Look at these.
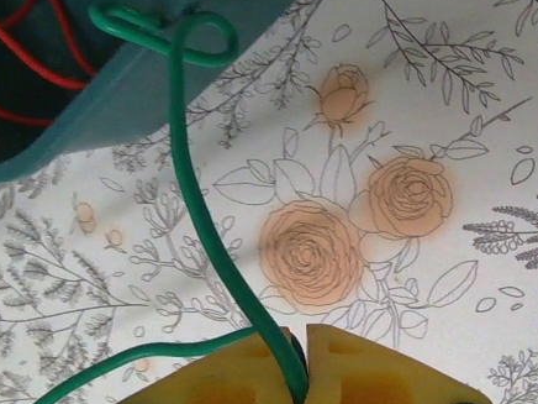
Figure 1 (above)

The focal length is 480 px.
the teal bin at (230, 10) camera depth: 12 centimetres
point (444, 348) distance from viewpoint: 15 centimetres
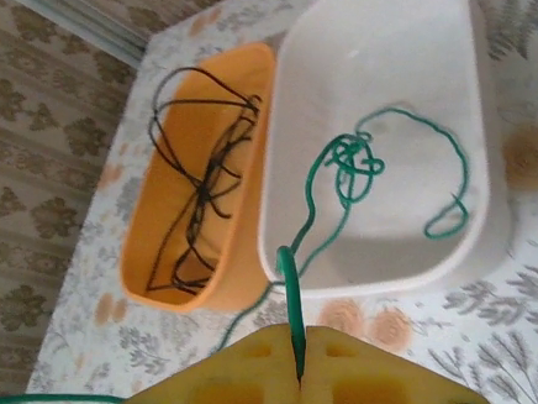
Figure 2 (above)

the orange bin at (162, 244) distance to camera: 49 centimetres
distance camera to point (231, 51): 46 centimetres
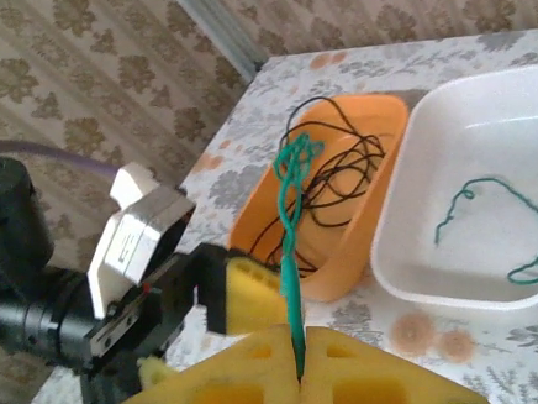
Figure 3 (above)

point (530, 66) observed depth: 43 centimetres
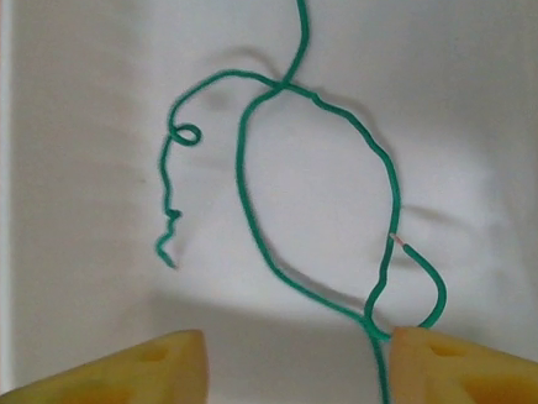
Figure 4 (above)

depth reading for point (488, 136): 17 centimetres
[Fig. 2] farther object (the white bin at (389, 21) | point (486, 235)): the white bin at (389, 21)
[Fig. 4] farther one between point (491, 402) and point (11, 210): point (11, 210)
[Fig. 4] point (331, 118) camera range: 19 centimetres
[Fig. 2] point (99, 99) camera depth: 83 centimetres
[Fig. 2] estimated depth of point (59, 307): 69 centimetres
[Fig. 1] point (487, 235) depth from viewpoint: 14 centimetres
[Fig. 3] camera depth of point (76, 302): 29 centimetres
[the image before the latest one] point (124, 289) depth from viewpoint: 28 centimetres
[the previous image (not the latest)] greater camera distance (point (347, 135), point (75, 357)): point (347, 135)
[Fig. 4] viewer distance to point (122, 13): 20 centimetres
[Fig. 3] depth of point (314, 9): 75 centimetres
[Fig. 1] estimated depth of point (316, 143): 16 centimetres
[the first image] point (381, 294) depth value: 16 centimetres
